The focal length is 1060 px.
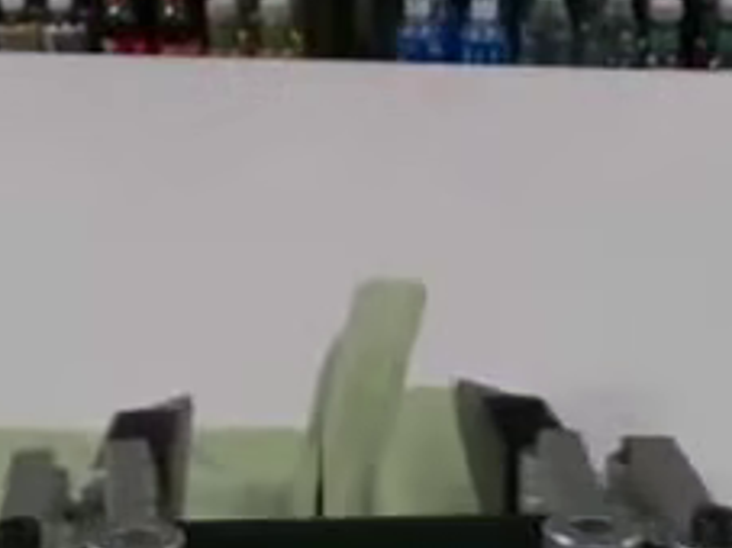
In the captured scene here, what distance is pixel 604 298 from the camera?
1.377ft

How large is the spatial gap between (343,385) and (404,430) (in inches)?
1.02

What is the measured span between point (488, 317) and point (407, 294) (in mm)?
32

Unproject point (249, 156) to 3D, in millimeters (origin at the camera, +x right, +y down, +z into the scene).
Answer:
(-57, -58, 511)

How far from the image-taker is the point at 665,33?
1278mm

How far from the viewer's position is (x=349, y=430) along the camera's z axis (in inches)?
13.78

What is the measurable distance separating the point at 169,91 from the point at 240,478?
0.288 metres

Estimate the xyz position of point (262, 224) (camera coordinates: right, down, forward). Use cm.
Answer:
(-4.6, -2.3, 46.4)

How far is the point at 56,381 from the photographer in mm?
381

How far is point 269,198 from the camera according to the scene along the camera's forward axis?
481 millimetres

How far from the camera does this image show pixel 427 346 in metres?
0.398

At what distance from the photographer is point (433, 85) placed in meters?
0.571

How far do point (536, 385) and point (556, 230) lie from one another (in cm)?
9.9

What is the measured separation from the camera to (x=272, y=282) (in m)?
0.431

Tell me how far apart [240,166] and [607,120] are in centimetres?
18.7

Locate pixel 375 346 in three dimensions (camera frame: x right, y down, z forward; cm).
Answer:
(0.3, 2.5, 38.3)

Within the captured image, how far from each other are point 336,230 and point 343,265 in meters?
0.026

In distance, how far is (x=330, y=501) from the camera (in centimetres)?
32.9
